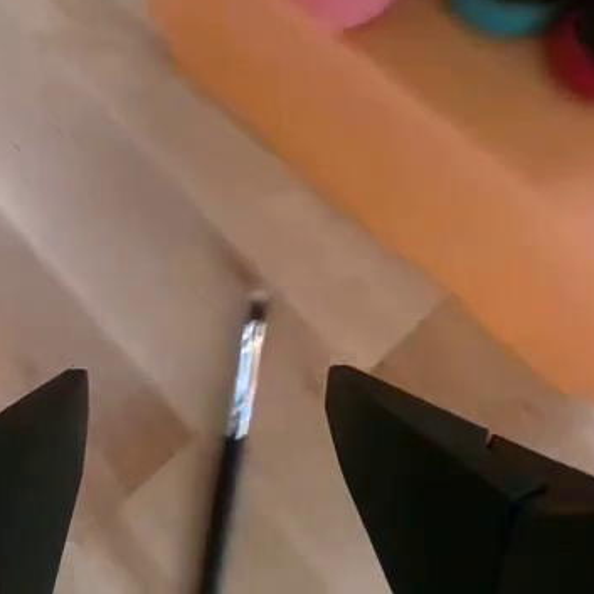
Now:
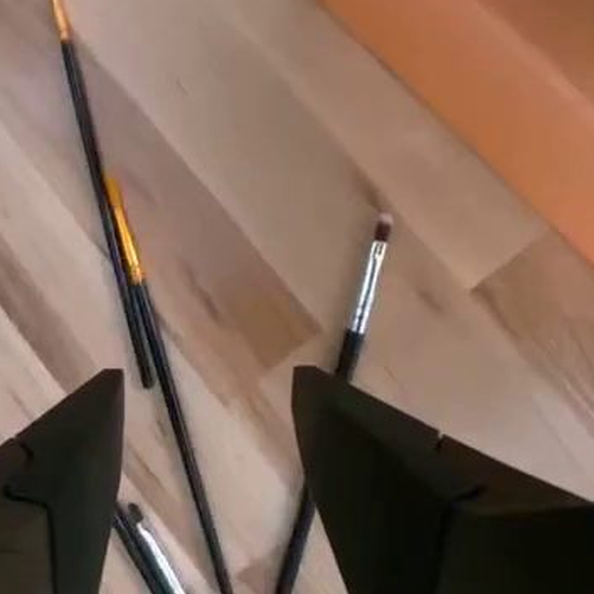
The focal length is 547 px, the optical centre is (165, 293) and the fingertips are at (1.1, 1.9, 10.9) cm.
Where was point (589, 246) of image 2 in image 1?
[488, 313]
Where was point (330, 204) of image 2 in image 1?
[195, 281]
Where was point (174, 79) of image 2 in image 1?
[11, 142]
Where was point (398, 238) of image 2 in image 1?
[276, 316]
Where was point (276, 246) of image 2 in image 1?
[136, 334]
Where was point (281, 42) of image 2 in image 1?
[133, 104]
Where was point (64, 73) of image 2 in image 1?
out of view
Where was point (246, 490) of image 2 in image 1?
out of view
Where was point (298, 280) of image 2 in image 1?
[165, 375]
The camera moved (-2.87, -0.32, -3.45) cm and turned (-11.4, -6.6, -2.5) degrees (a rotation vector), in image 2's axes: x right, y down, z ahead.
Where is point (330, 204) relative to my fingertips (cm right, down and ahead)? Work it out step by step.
Match in image 1: (195, 281)
Lens distortion: small
Without the rotation = (195, 281) rotated by (11.4, 6.6, 2.5) degrees = (264, 172)
Shift in x = 264 − 330 = -66 px
Pixels from centre = 264 − 165 = 99 px
Depth = (focal length × move right − pixels from centre × move ahead) ÷ shift = (547 × (-2.87) − 99 × (-3.45)) ÷ (-66) = (-1569.89 − (-341.55)) ÷ (-66) = -1228.34 ÷ (-66) = 18.6 cm
Right of the camera = (x − centre x) × depth ÷ focal length = (330 − 165) × 18.6 ÷ 547 = 5.6 cm
Down from the camera = (y − centre y) × depth ÷ focal length = (204 − 293) × 18.6 ÷ 547 = -3.0 cm
Offset = (right, down, depth) − fingertips = (5.6, -3.0, 18.6) − (1.1, 1.9, 10.9) = (4.5, -4.9, 7.7) cm
Between the fingers? no
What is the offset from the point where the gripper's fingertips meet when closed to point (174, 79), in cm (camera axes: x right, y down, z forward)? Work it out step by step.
Match in image 1: (11, 142)
Lens distortion: small
Without the rotation = (11, 142) rotated by (11.4, 6.6, 2.5) degrees = (77, 16)
Shift in x = 77 − 174 = -97 px
Pixels from centre = 77 − 165 = -88 px
Depth = (focal length × move right − pixels from centre × move ahead) ÷ shift = (547 × (-2.87) − (-88) × (-3.45)) ÷ (-97) = (-1569.89 − 303.6) ÷ (-97) = -1873.49 ÷ (-97) = 19.3 cm
Right of the camera = (x − centre x) × depth ÷ focal length = (174 − 165) × 19.3 ÷ 547 = 0.3 cm
Down from the camera = (y − centre y) × depth ÷ focal length = (79 − 293) × 19.3 ÷ 547 = -7.6 cm
Offset = (right, down, depth) − fingertips = (0.3, -7.6, 19.3) − (1.1, 1.9, 10.9) = (-0.8, -9.5, 8.4) cm
Between the fingers? no
